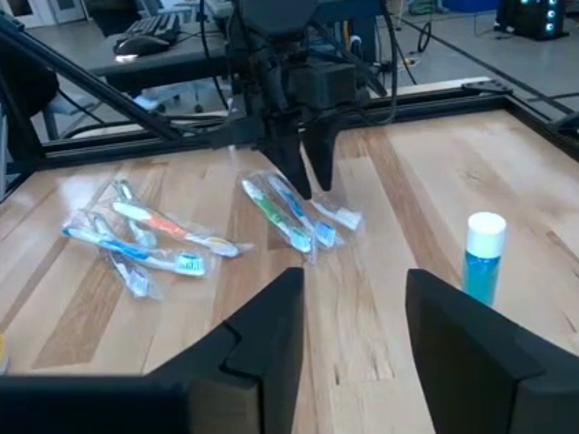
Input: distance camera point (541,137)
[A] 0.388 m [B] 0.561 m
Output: B
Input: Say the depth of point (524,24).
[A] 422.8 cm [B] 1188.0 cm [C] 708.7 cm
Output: A
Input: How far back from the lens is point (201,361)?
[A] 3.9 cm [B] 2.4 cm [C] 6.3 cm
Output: C
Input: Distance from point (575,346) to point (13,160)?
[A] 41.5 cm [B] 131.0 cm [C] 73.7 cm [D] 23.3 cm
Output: C
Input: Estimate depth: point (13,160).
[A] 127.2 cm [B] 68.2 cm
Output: B
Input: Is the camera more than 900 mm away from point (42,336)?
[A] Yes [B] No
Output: B
